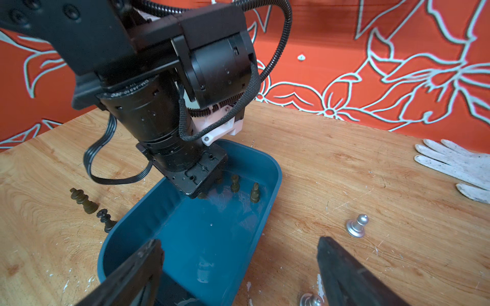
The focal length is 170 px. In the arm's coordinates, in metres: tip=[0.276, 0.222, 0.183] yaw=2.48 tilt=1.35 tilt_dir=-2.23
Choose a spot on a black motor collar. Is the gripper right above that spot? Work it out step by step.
Black motor collar: at (131, 91)
Where the gripper would land: below the picture
Gap right in the picture ≈ -0.083 m
Gap up in the picture ≈ 0.084 m
Picture right, in the arm's axes = (cos(yaw), sin(yaw)) = (cos(2.48), sin(2.48)) = (-0.789, 0.614)
Picture up, in the arm's axes = (-sin(yaw), cos(yaw)) = (-0.614, -0.789)
Move = gap right × picture right + gap up × picture up = -0.083 × (-0.789, 0.614) + 0.084 × (-0.614, -0.789) = (0.014, -0.117) m
Target = tip + move = (0.276, 0.222) + (0.014, -0.117) = (0.290, 0.105) m
Length of the move = √(0.014² + (-0.117)²) = 0.118 m
Lined up (within 0.02 m)? 0.118 ≥ 0.02, so no
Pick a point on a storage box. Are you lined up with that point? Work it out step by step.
Storage box: at (276, 169)
Where the gripper would land: below the picture
Gap right in the picture ≈ 0.056 m
Gap up in the picture ≈ 0.160 m
Picture right, in the arm's axes = (cos(yaw), sin(yaw)) = (cos(2.48), sin(2.48)) = (-0.789, 0.614)
Picture up, in the arm's axes = (-sin(yaw), cos(yaw)) = (-0.614, -0.789)
Move = gap right × picture right + gap up × picture up = 0.056 × (-0.789, 0.614) + 0.160 × (-0.614, -0.789) = (-0.142, -0.092) m
Target = tip + move = (0.276, 0.222) + (-0.142, -0.092) = (0.134, 0.130) m
Length of the move = √((-0.142)² + (-0.092)²) = 0.169 m
Lined up (within 0.02 m)? 0.169 ≥ 0.02, so no
